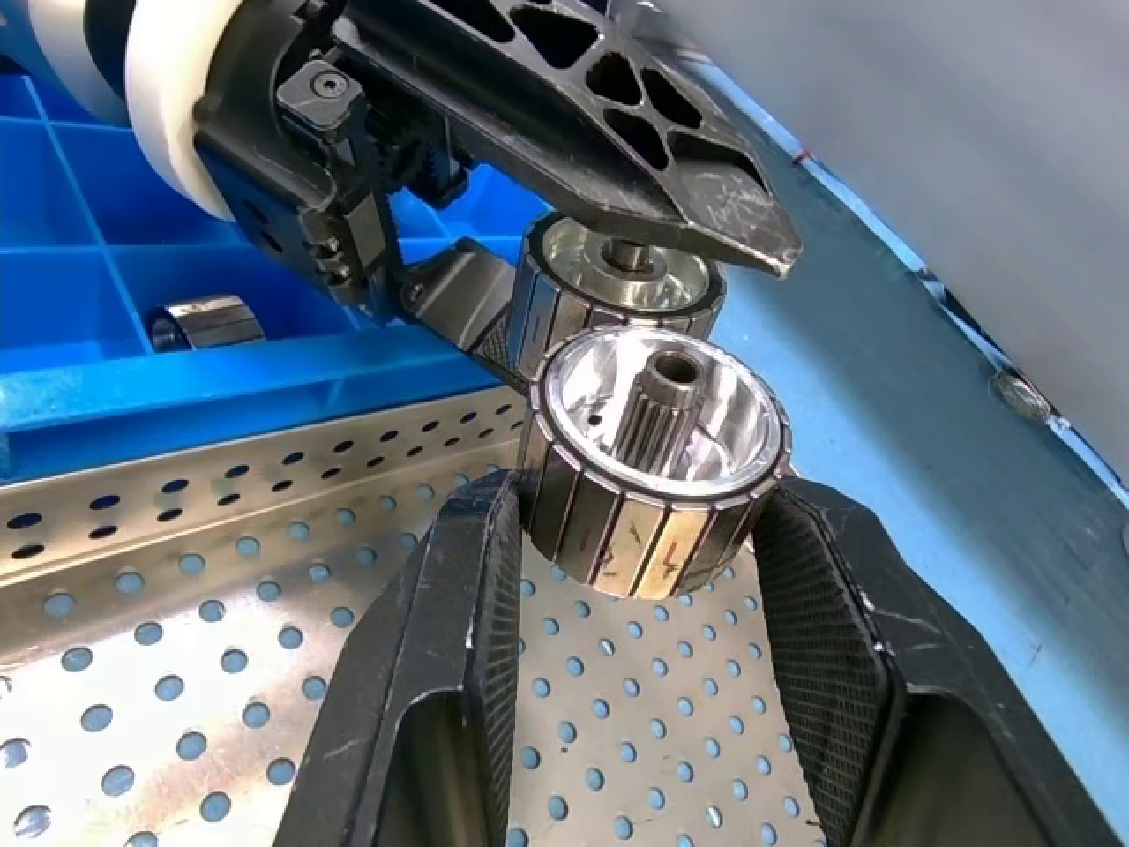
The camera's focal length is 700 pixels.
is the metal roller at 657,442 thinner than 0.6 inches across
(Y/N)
N
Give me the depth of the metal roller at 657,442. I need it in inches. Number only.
3.3
